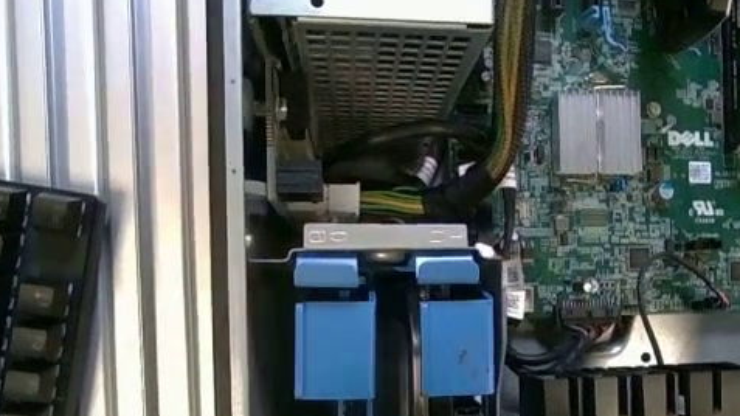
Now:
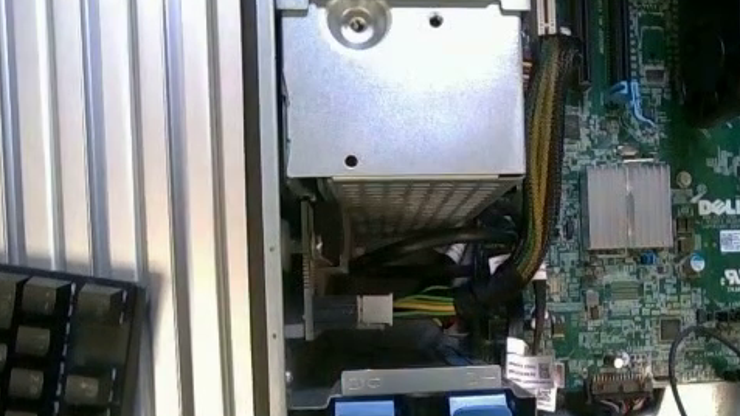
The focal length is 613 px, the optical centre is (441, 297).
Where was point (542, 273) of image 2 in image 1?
[511, 182]
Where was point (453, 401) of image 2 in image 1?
[419, 260]
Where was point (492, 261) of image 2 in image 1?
[462, 167]
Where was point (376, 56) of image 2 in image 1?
out of view
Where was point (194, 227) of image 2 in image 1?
[158, 145]
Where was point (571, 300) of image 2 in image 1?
[541, 225]
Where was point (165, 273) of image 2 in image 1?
[127, 189]
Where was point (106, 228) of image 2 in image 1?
[65, 143]
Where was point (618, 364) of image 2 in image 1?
[587, 289]
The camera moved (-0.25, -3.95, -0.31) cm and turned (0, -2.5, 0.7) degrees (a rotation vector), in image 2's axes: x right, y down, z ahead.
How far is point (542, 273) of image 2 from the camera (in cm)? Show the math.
Match in image 1: (511, 182)
Lens distortion: small
Without the rotation = (511, 182) rotated by (0, 2.5, -0.7) degrees = (537, 180)
Shift in y = 180 - 273 = -93 px
Pixels from centre = 180 - 297 = -117 px
Depth = (focal length * move down - pixels from centre * move ahead) / shift = (613 * (-3.95) - (-117) * (-0.31)) / (-93) = (-2421.35 - 36.27) / (-93) = -2457.62 / (-93) = 26.4 cm
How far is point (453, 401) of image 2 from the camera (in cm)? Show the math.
Match in image 1: (419, 260)
Lens distortion: small
Without the rotation = (419, 260) rotated by (0, 2.5, -0.7) degrees = (445, 260)
Shift in y = 260 - 401 = -141 px
Pixels from centre = 260 - 297 = -37 px
Depth = (focal length * move down - pixels from centre * move ahead) / shift = (613 * (-3.95) - (-37) * (-0.31)) / (-141) = (-2421.35 - 11.47) / (-141) = -2432.82 / (-141) = 17.3 cm
